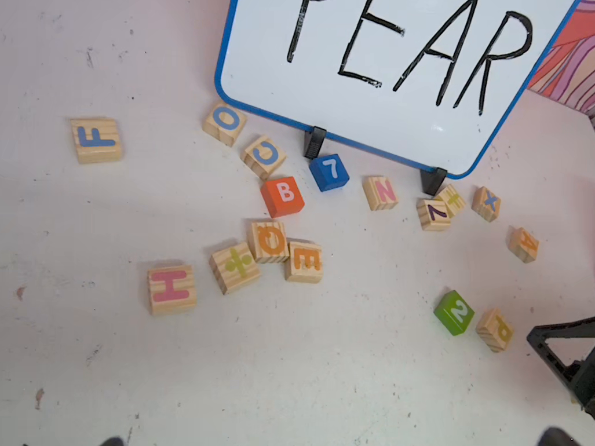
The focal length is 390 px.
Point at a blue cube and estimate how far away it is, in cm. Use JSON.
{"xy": [328, 168], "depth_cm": 37.9}
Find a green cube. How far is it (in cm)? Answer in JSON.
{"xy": [455, 313], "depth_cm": 37.7}
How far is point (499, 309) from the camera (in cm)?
42.7
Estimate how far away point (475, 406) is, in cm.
36.1
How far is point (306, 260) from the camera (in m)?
0.329
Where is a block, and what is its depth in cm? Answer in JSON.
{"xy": [96, 134], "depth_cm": 29.3}
